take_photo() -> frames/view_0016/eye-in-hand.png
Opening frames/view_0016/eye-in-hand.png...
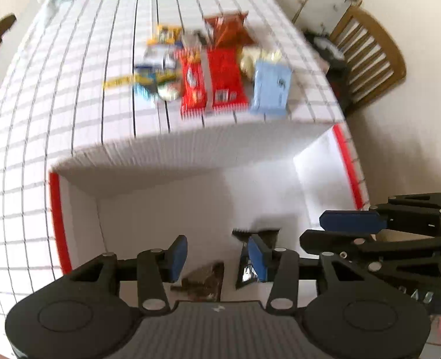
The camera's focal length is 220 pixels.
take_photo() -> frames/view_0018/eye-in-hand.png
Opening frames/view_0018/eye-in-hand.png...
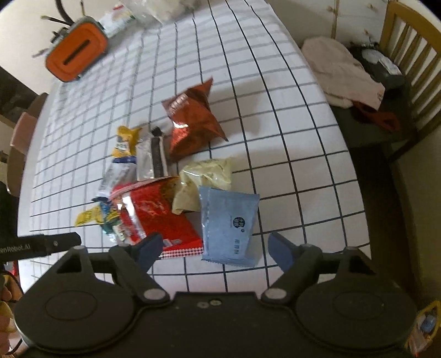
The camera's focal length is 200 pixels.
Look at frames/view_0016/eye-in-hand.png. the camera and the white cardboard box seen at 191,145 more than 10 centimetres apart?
Yes
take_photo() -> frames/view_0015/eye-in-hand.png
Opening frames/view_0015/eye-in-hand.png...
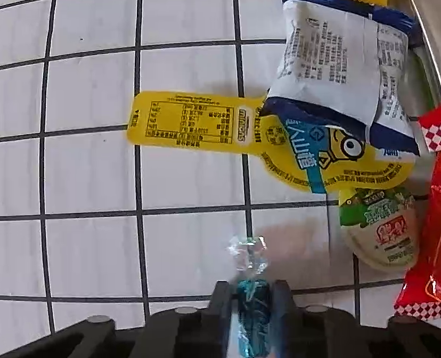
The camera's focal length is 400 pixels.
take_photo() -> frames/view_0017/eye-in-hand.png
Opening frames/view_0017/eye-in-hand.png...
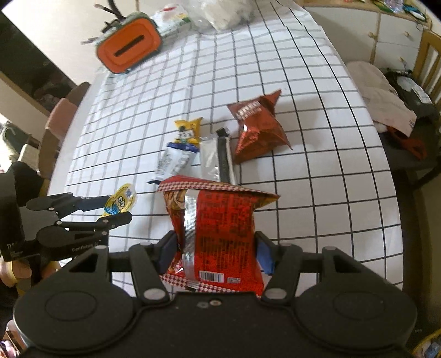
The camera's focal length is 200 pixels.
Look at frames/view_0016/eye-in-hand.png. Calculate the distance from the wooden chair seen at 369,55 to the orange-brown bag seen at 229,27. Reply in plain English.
Close to 86.1 centimetres.
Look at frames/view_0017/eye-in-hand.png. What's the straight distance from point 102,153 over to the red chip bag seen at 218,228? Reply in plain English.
They're about 40.0 centimetres apart.
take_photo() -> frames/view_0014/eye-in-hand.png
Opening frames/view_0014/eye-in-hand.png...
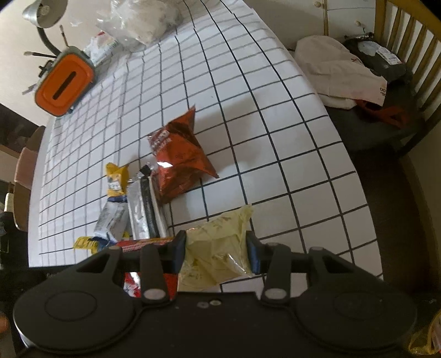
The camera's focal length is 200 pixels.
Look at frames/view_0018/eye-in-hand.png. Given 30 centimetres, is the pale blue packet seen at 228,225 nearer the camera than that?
Yes
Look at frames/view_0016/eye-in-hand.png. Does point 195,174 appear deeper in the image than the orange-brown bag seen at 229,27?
No
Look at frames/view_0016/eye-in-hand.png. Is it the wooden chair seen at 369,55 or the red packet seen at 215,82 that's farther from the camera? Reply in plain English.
Probably the wooden chair.
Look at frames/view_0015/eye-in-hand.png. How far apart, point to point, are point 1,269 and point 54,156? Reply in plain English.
About 6.1 centimetres.
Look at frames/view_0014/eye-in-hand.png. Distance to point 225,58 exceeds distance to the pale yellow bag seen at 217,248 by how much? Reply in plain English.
Around 17.6 centimetres deeper.
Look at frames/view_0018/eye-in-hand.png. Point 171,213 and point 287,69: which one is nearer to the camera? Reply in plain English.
Point 171,213 is closest.
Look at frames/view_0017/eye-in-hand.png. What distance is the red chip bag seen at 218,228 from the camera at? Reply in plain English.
12.6 centimetres from the camera.
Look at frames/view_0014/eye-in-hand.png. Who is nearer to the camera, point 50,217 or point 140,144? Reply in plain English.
Pretty sure it's point 140,144.
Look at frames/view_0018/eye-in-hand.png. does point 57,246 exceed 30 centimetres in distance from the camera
No
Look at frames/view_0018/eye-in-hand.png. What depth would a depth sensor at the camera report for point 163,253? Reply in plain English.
The depth is 24.2 centimetres.
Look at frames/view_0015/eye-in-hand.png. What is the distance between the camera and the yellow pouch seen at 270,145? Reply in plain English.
That's 15.5 centimetres.
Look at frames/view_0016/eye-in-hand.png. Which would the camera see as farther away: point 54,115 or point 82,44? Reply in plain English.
Probably point 82,44.
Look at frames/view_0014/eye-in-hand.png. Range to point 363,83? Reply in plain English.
It's roughly 44.0 centimetres from the lens.
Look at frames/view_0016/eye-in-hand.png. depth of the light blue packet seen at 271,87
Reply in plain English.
It's roughly 29.8 centimetres from the lens.
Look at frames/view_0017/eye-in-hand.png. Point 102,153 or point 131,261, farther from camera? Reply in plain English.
It's point 102,153.
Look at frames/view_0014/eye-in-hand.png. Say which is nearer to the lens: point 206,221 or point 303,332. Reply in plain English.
Point 303,332, it seems.
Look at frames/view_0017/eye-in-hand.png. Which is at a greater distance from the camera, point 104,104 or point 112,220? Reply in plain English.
Point 104,104.
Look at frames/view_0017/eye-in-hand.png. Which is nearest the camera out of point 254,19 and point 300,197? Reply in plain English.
The closer one is point 300,197.
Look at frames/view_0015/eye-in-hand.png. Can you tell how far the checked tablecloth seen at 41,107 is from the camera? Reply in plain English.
Roughly 17.7 centimetres.
